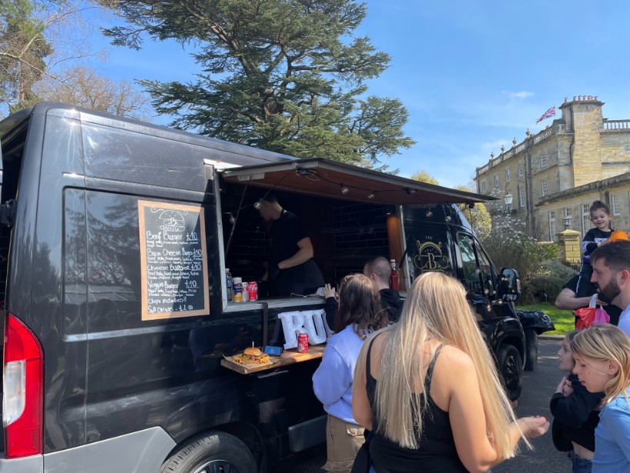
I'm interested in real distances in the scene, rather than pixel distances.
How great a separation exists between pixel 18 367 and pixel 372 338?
159 centimetres

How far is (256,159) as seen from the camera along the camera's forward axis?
3.33m

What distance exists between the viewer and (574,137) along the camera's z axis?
139ft

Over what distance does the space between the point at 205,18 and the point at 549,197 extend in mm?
35033

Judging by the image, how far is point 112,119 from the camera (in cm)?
249

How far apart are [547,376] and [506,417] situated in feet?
20.5

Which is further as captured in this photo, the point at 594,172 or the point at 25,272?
the point at 594,172

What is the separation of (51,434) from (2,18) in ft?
45.7

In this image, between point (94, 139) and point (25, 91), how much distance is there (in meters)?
12.9

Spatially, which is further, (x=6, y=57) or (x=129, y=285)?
(x=6, y=57)

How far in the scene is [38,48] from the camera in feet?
41.4

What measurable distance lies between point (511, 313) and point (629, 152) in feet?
156

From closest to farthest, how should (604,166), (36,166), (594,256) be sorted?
(36,166) → (594,256) → (604,166)

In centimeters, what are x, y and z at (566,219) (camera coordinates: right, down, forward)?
(1298, -85, 2317)

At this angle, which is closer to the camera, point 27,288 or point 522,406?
point 27,288

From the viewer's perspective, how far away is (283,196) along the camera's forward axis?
556cm

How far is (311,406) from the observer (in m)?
3.29

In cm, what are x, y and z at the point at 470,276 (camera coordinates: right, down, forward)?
(183, 47, 527)

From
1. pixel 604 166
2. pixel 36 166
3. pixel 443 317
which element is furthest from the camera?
pixel 604 166

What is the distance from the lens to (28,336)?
2037 mm

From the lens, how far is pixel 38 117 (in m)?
2.23

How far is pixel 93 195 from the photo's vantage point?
2.32 meters

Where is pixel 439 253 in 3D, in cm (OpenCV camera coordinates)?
(140, 19, 504)
